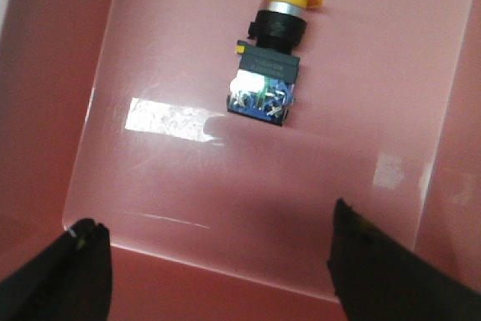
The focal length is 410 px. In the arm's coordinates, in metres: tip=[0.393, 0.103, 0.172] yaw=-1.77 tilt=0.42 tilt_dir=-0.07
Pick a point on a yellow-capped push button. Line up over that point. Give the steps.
Yellow-capped push button: pixel (271, 54)
Spot straight below the gripper: (232, 196)
Gap right in the picture ~ 0.026 m
Gap up in the picture ~ 0.081 m
Picture right, in the arm's axes = (cos(yaw), sin(yaw)) = (cos(-1.77), sin(-1.77)) = (-0.198, -0.980)
Picture up, in the arm's axes = (-sin(yaw), cos(yaw)) = (0.980, -0.198)
Move = gap right * picture right + gap up * picture up = 0.026 * (-0.198, -0.980) + 0.081 * (0.980, -0.198) = (0.074, -0.042) m
Target = tip + move = (0.393, 0.103) + (0.074, -0.042) = (0.467, 0.061) m
Distance to move = sqrt(0.074**2 + (-0.042)**2) = 0.085 m
Lined up before the move (within 0.02 m)? 0.085 >= 0.02, so no
